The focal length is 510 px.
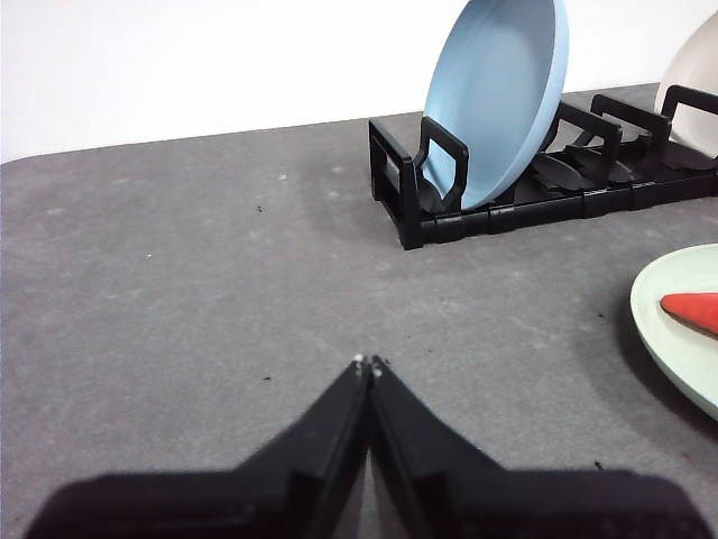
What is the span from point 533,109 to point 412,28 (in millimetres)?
425

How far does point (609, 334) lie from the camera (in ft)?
1.068

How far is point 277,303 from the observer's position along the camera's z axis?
14.67 inches

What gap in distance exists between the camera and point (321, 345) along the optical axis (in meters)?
0.331

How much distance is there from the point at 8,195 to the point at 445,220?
0.498 metres

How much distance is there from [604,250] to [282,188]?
12.91 inches

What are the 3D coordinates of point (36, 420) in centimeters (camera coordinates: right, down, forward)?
(-18.8, 8.5, 29.0)

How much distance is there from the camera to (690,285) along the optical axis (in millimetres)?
342

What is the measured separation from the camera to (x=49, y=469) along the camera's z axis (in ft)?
0.859

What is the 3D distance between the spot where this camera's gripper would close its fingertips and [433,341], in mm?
202

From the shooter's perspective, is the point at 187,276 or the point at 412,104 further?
the point at 412,104

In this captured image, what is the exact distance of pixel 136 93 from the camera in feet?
2.274

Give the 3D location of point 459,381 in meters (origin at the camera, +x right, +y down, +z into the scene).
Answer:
(0.054, 0.065, 0.298)

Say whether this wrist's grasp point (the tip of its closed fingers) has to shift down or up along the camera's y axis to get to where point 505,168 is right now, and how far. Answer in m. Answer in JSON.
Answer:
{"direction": "up", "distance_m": 0.106}

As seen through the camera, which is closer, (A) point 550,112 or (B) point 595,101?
(A) point 550,112

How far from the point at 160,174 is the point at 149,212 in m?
0.113

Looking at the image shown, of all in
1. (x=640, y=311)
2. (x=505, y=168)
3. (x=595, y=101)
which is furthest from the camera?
(x=595, y=101)

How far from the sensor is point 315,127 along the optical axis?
744 mm

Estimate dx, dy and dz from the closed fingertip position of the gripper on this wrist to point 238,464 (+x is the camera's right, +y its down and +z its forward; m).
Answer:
(-0.065, 0.071, 0.126)

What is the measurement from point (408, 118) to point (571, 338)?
51.5 cm

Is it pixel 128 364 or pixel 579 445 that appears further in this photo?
pixel 128 364

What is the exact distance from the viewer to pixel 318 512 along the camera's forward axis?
7.1 cm

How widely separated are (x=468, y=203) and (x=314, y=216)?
152 mm

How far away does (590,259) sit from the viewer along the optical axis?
40.0 centimetres

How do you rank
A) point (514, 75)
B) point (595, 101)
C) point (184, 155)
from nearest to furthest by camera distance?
point (514, 75), point (595, 101), point (184, 155)

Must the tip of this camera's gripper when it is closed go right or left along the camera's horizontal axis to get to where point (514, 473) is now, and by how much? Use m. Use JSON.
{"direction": "right", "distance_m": 0.016}

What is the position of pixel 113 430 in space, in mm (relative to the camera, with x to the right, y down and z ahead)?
(-139, 88, 281)
